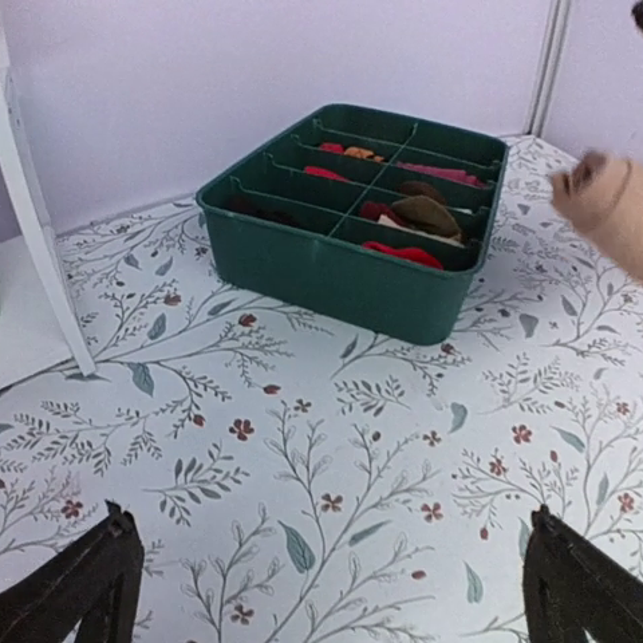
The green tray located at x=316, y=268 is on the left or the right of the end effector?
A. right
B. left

B.

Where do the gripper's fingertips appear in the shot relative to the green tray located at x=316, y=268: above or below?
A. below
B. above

A.

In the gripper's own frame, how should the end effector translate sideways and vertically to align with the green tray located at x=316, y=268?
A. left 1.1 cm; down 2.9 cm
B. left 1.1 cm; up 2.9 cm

A.

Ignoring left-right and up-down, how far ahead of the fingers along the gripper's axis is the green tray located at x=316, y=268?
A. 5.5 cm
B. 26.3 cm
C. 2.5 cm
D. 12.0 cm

B.

